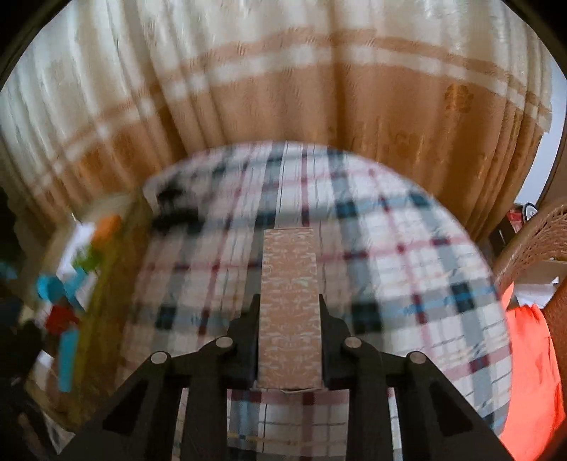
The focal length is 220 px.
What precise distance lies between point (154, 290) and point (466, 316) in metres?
0.28

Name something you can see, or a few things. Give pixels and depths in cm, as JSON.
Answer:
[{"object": "plaid tablecloth", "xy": [408, 277], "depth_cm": 14.9}, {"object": "long box", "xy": [289, 305], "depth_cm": 8.8}]

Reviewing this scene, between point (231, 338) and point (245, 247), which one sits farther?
point (245, 247)

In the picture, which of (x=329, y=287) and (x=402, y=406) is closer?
(x=402, y=406)

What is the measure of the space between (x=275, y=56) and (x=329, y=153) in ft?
0.59

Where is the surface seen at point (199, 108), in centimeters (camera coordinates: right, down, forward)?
(-15.7, -24.5, 31.6)

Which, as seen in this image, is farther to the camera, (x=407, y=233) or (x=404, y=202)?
(x=404, y=202)

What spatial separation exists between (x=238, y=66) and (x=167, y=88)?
0.15m

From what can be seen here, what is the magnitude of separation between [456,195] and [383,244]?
0.47 metres

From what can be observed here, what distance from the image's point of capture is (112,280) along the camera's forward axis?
0.517 feet

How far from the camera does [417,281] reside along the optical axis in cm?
14.4

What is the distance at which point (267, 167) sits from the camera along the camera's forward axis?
274 millimetres

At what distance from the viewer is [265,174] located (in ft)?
0.88

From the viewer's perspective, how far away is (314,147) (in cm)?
28.7

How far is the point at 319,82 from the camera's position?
0.26 metres

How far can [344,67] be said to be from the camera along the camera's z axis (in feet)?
0.85

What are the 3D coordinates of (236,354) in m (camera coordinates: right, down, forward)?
(-0.019, 0.042, 0.073)

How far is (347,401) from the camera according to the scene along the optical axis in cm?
10.5
